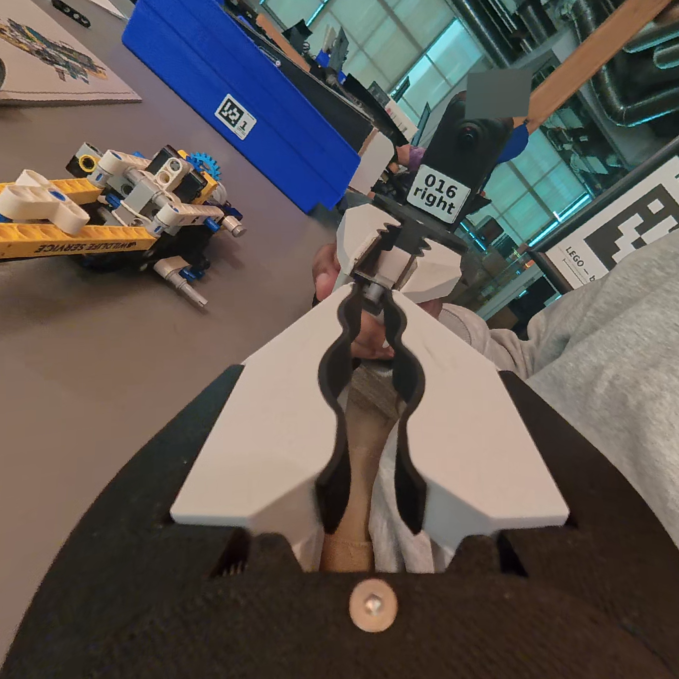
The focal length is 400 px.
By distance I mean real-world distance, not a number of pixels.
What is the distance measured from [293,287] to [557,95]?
2.917 m

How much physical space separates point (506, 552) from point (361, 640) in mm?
26

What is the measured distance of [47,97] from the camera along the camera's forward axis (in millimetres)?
272

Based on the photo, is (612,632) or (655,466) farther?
(655,466)

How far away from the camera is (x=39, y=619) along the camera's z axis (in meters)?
0.058

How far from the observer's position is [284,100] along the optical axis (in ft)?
1.516

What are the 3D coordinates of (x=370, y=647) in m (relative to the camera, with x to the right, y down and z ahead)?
(0.004, 0.035, 0.047)

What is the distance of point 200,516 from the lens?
0.221ft

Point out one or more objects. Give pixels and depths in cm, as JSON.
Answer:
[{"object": "grey table", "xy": [30, 396], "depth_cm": 14.7}, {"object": "partly built Lego model", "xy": [108, 214], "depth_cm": 20.4}]

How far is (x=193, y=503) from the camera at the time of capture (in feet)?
0.228

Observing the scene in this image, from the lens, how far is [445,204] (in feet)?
0.920

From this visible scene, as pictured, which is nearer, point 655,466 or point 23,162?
point 655,466

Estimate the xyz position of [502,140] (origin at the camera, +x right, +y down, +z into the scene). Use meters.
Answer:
(0.105, -0.127, 0.242)

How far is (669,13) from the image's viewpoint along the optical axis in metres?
2.123

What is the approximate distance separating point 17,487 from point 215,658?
111mm

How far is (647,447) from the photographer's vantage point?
0.201 m

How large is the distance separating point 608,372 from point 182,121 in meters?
0.459
